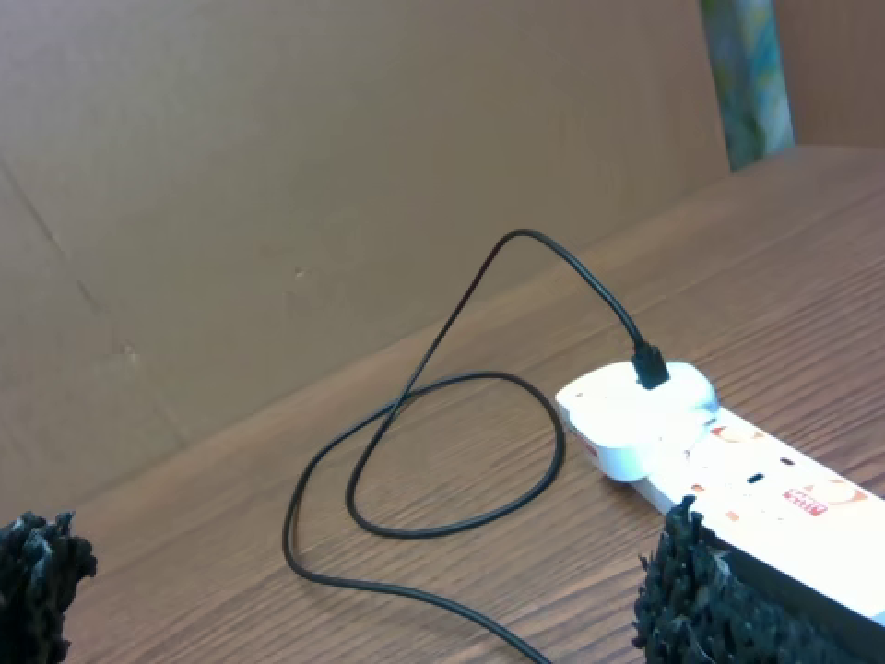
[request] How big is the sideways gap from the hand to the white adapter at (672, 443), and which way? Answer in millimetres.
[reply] Right: 152 millimetres.
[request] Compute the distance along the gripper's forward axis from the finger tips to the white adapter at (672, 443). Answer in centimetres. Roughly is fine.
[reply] 18 centimetres.
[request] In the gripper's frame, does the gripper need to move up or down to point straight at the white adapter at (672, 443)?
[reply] Down.
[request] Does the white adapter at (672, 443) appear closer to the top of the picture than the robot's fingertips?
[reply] Yes.
